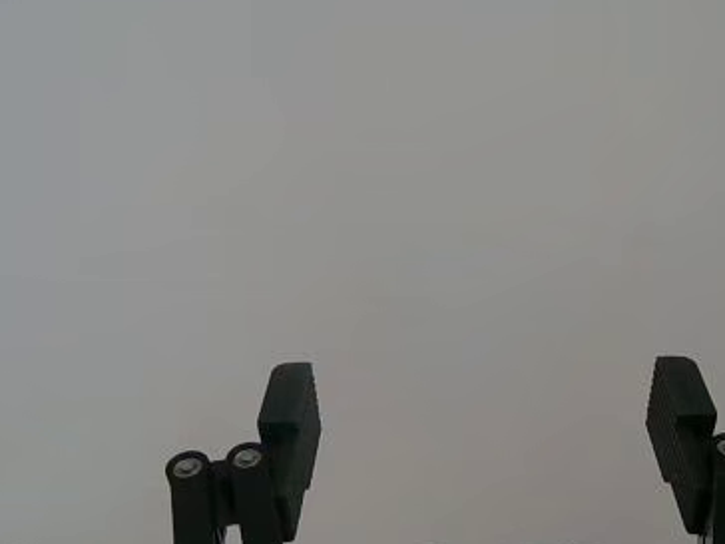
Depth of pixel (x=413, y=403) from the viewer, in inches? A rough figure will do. ~18in
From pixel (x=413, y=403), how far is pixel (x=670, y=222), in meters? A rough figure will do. ~0.21m
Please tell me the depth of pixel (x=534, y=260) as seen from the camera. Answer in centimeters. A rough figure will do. ~47cm
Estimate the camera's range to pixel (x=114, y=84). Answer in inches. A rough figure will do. ~16in
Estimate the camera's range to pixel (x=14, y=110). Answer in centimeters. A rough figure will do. ~41cm
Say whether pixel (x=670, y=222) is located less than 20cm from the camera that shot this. No
